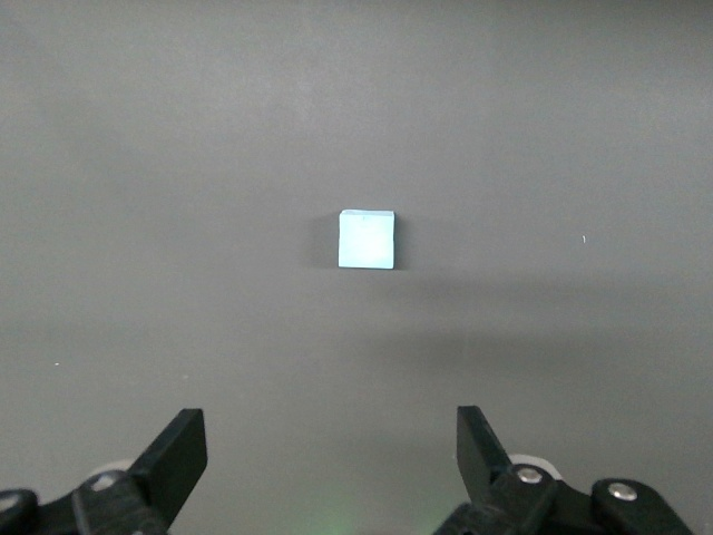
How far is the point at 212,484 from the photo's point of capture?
0.631m

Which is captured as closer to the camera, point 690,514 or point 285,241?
point 285,241

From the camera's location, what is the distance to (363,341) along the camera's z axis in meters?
0.564

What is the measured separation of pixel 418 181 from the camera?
51.2 cm

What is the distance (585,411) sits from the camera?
1.861ft

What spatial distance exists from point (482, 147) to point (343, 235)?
191 mm

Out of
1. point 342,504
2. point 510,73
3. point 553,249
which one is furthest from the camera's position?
point 342,504

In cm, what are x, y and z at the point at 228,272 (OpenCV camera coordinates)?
(-16.8, 0.0, 55.4)

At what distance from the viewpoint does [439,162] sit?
1.658 feet

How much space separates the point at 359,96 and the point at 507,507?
475mm

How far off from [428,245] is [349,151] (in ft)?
0.486

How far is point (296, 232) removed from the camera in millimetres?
536

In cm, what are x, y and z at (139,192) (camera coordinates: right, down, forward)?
(-27.5, -10.0, 53.6)

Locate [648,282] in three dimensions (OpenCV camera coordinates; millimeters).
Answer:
(353, 12, 523)

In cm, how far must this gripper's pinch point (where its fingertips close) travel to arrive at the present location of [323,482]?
51.4

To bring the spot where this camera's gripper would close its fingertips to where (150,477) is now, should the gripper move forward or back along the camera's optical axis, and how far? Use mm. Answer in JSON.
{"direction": "back", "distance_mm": 50}

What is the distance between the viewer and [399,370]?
0.570 meters

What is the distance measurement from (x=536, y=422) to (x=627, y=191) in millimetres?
315

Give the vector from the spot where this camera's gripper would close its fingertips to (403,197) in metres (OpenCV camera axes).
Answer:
(0.063, -0.151, 0.354)

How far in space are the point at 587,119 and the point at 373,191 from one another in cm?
25.5

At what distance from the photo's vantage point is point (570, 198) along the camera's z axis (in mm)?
506

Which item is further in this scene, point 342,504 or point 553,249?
point 342,504

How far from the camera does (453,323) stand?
550mm

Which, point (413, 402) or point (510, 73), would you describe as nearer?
point (510, 73)

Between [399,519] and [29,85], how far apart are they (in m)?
0.748

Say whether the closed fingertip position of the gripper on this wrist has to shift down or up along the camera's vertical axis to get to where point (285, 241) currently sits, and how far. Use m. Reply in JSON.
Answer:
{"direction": "up", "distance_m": 0.101}

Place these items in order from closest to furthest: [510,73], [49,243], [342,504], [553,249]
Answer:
[510,73] < [553,249] < [49,243] < [342,504]
